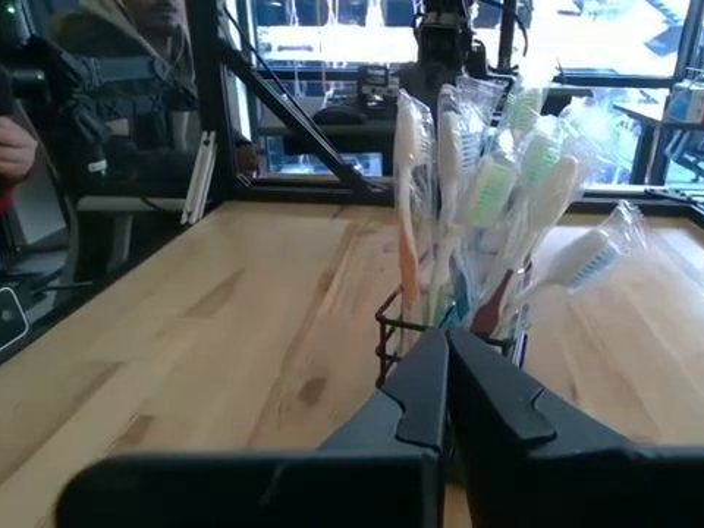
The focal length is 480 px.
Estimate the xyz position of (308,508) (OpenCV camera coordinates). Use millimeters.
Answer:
(-3, 18, 36)

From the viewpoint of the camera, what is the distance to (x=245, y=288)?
1.536 ft

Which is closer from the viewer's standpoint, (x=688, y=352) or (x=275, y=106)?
(x=688, y=352)

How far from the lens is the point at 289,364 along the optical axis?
0.356 metres

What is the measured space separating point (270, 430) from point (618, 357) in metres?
0.263

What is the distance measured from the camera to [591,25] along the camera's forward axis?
2849 mm

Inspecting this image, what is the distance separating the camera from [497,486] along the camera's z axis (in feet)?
0.216

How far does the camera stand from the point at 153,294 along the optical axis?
1.523ft

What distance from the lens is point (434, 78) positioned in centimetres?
52.8

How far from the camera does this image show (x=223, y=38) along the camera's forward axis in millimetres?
675

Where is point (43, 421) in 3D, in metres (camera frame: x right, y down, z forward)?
(-0.186, 0.096, 0.310)

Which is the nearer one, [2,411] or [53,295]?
[2,411]

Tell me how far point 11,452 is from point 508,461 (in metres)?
0.320

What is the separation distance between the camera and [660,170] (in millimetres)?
2539

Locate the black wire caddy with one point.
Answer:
(396,330)

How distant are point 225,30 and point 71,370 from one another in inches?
20.27

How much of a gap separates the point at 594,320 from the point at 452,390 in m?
0.367

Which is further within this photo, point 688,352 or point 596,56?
point 596,56
